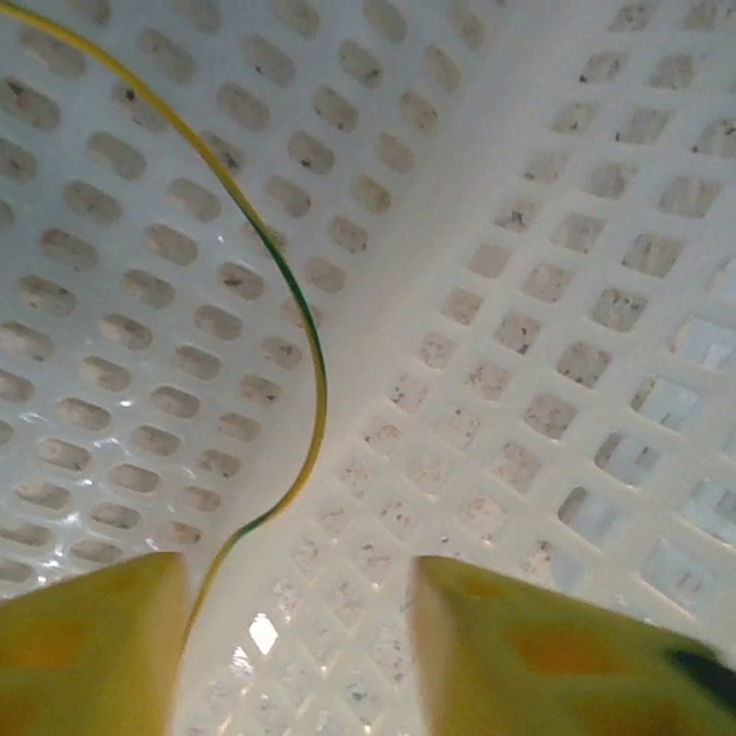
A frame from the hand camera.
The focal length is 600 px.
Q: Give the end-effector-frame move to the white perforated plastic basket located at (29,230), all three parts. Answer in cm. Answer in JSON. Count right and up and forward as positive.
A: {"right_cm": -4.9, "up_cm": 4.6, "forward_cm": 4.0}
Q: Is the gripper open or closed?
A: Open
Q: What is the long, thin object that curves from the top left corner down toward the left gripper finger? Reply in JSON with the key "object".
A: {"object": "yellow and green wire"}
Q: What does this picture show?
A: Two yellow gripper fingers reach into a white plastic basket full of holes, with a thin yellow-and-green wire curving along its inside.
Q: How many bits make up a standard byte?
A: Eight bits
